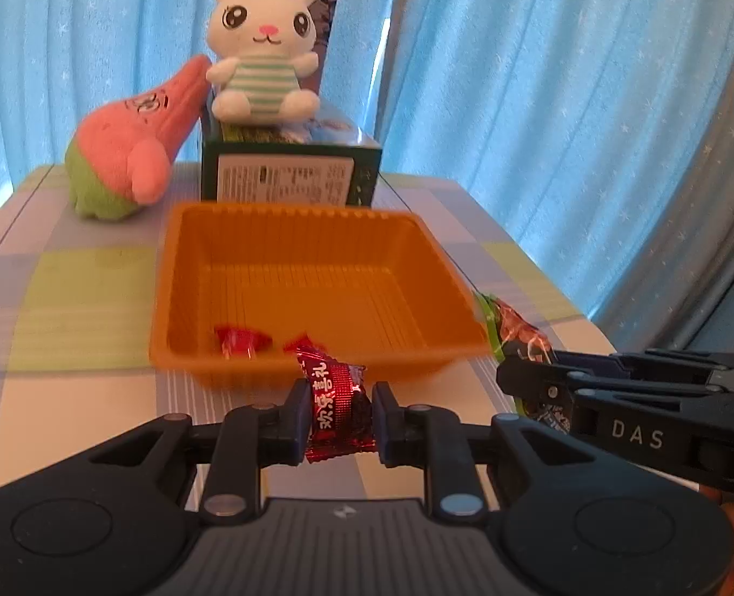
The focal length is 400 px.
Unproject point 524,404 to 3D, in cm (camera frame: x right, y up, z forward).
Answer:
(8.0, -5.3, 18.8)

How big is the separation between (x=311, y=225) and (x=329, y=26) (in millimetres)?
270

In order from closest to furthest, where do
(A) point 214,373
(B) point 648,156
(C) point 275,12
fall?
(A) point 214,373
(C) point 275,12
(B) point 648,156

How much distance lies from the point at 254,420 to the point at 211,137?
0.363m

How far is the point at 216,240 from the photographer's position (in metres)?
0.390

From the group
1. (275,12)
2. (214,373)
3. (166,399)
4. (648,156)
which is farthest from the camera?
(648,156)

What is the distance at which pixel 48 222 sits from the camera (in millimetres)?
390

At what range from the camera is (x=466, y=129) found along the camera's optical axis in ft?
2.443

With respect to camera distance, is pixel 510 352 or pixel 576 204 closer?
pixel 510 352

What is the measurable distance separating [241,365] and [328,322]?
0.147m

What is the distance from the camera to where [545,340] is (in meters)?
0.199

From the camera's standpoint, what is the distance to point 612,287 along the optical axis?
103.5 centimetres

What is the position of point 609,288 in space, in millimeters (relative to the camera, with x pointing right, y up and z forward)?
(711, 25, 1030)

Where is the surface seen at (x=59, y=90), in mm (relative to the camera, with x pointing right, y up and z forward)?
(-623, 426, 562)

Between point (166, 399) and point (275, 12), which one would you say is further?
point (275, 12)

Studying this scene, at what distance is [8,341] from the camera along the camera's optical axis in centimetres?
26.1

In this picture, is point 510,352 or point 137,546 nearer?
point 137,546

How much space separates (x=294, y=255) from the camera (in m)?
0.427

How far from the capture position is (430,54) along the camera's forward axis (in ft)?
2.192

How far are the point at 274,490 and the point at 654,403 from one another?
0.788 ft

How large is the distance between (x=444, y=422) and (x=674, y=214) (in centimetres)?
122.7

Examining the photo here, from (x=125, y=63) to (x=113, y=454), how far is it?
2.595 ft

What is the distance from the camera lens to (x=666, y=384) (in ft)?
0.403
